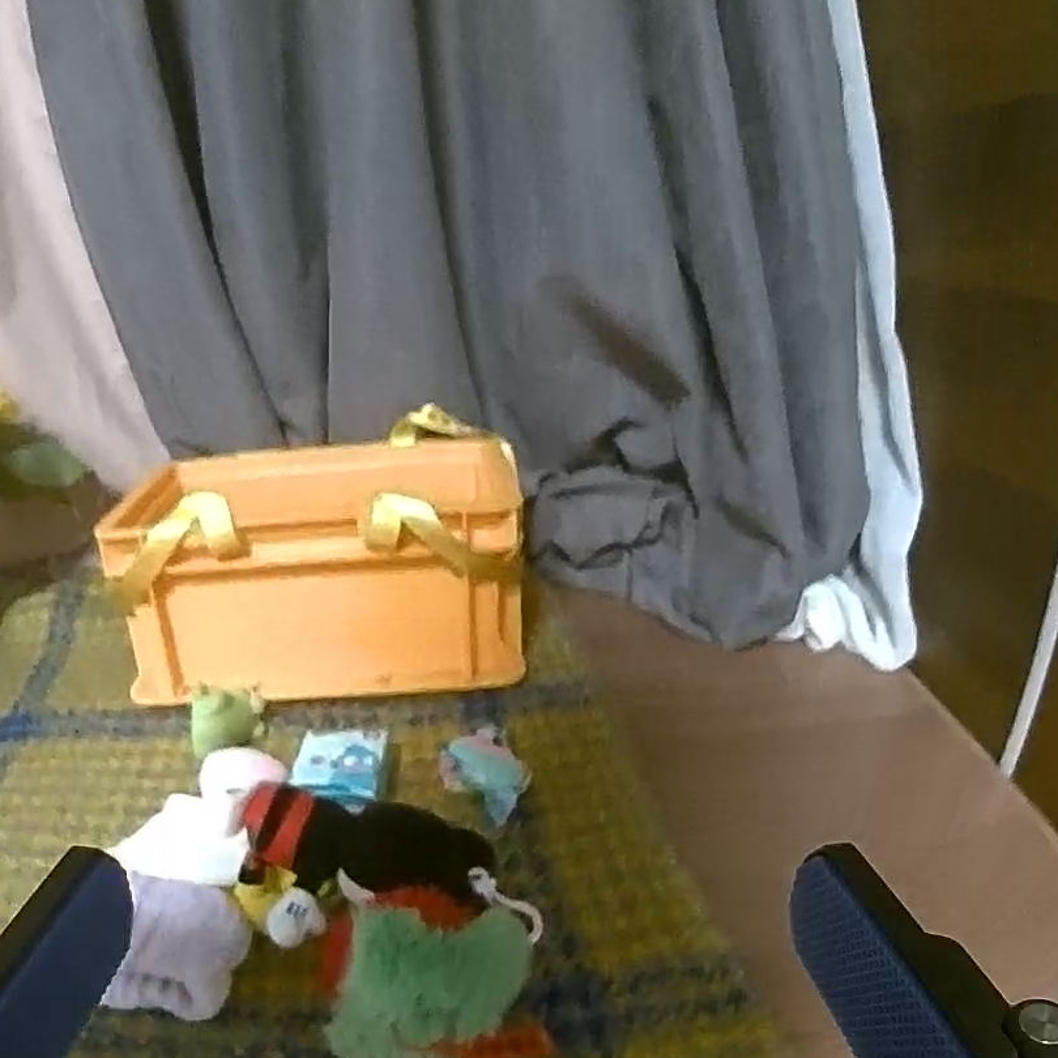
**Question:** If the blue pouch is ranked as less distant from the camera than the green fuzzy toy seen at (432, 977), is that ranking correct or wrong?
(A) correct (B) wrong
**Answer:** (B)

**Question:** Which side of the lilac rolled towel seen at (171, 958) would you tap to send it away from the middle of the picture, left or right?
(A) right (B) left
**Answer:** (A)

